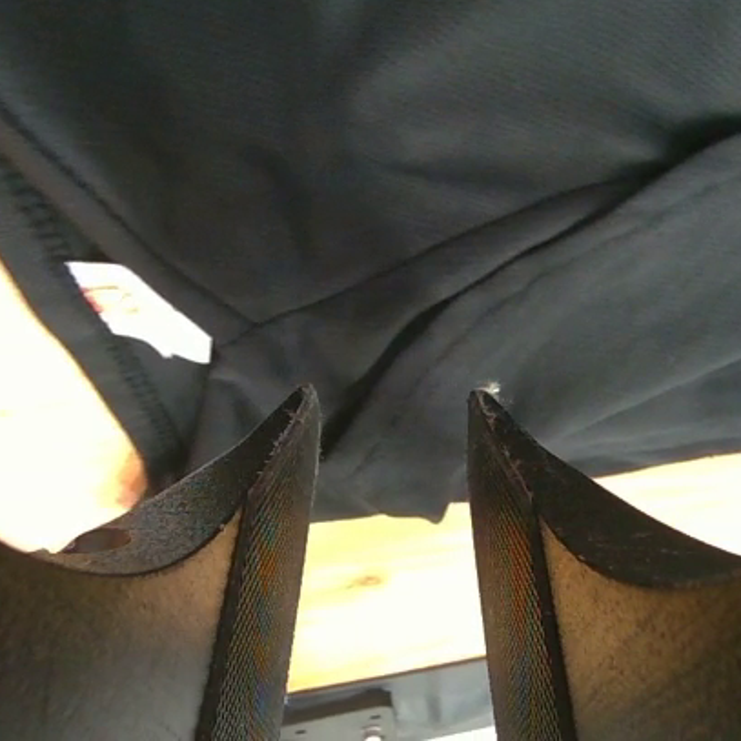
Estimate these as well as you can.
Prompt: To put the black cloth @ [596, 141] dead centre, is aiming the camera a bit more to the left the correct fix?
A. yes B. no
Response: B.

Prompt: To centre the black cloth @ [596, 141] in the photo, should the black cloth @ [596, 141] be slid right or left, as seen from the camera?
A. left B. right
Response: A.

